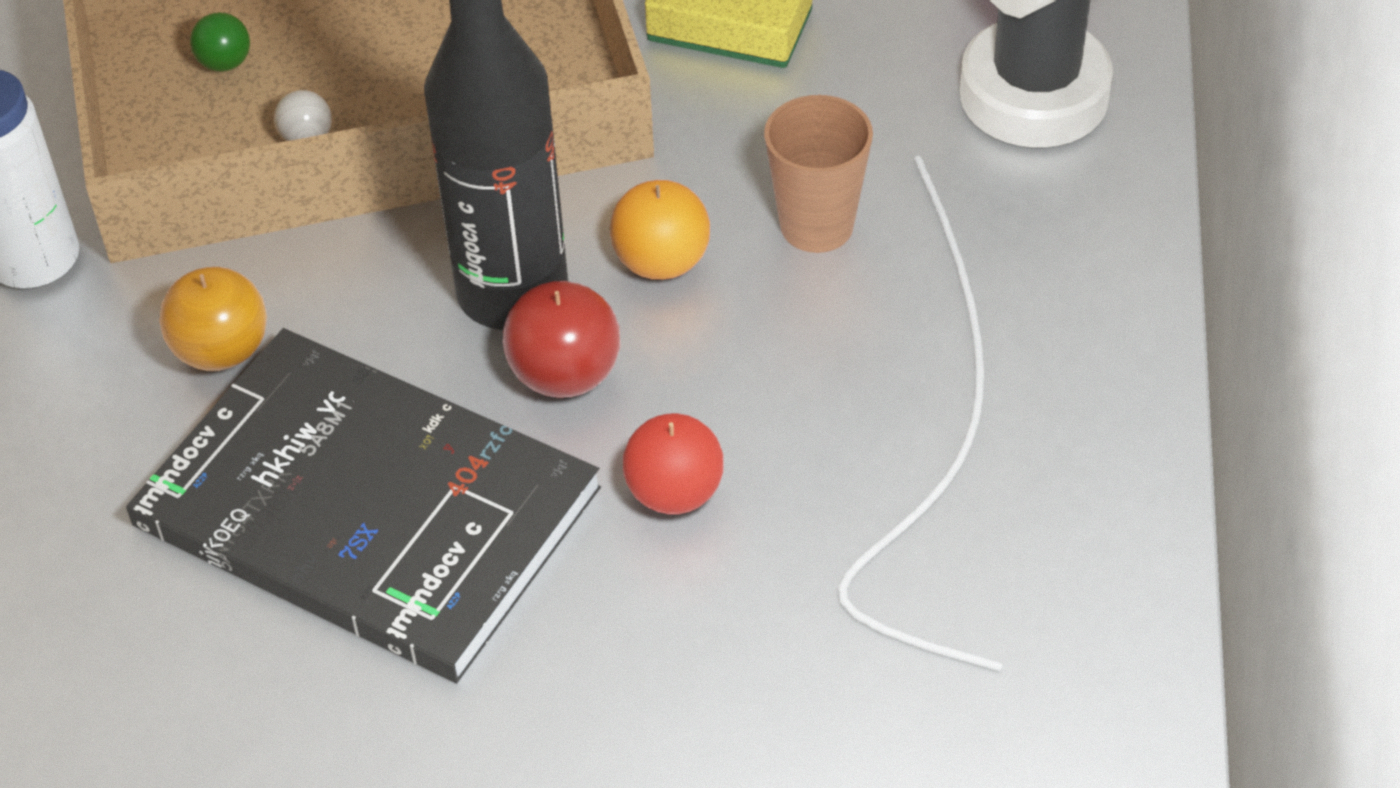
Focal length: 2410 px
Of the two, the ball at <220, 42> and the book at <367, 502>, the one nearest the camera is the book.
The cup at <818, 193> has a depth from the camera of 5.2 feet.
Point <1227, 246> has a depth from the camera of 6.3 feet.
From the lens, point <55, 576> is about 4.8 feet away.
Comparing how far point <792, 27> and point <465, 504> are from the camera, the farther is point <792, 27>.
